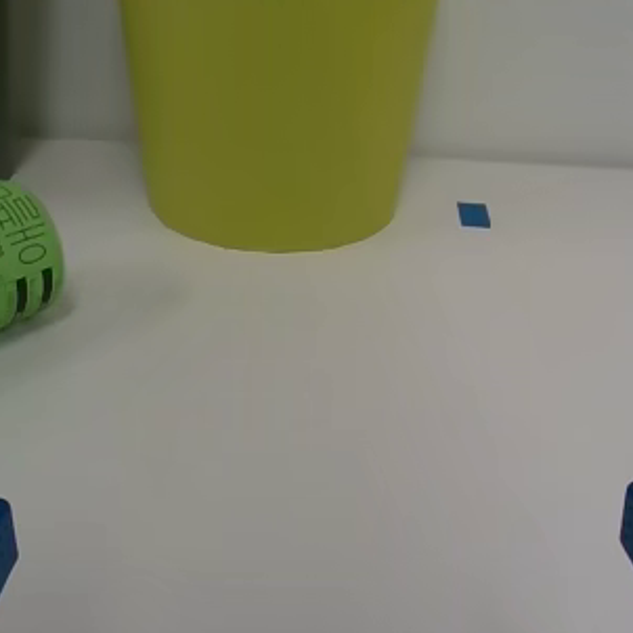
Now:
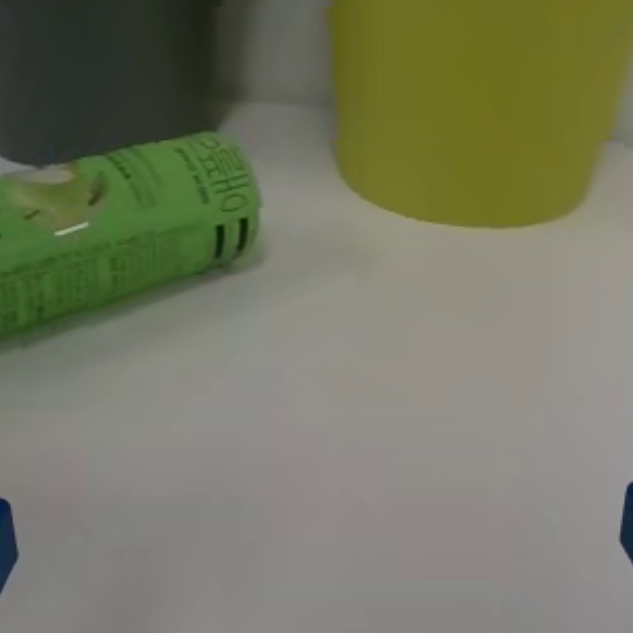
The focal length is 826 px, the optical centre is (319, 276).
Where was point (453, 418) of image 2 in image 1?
[280, 454]
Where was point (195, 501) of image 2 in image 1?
[10, 585]
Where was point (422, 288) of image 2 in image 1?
[241, 321]
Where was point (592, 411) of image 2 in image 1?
[415, 429]
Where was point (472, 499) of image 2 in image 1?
[304, 537]
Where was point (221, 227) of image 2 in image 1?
[21, 280]
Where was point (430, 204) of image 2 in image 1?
[244, 233]
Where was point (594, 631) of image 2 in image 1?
out of view
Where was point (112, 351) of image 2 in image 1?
out of view
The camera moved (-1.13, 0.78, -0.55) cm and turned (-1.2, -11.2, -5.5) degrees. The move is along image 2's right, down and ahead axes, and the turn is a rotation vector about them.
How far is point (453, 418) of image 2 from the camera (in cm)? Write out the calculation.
Same point in image 1: (280, 454)
Lens distortion: small
With the camera's turn undone = (280, 454) rotated by (1.2, 11.2, 5.5) degrees = (426, 441)
Parallax in x = 426 - 453 = -27 px
Pixels from centre = 426 - 319 = 107 px
Depth = (focal length × move right - pixels from centre × move ahead) / parallax = (826 × (-1.13) - 107 × (-0.55)) / (-27) = (-933.38 - (-58.85)) / (-27) = -874.53 / (-27) = 32.4 cm
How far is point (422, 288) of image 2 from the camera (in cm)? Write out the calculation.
Same point in image 1: (241, 321)
Lens distortion: small
With the camera's turn undone = (241, 321) rotated by (1.2, 11.2, 5.5) degrees = (400, 304)
Parallax in x = 400 - 422 = -22 px
Pixels from centre = 400 - 319 = 81 px
Depth = (focal length × move right - pixels from centre × move ahead) / parallax = (826 × (-1.13) - 81 × (-0.55)) / (-22) = (-933.38 - (-44.55)) / (-22) = -888.83 / (-22) = 40.4 cm
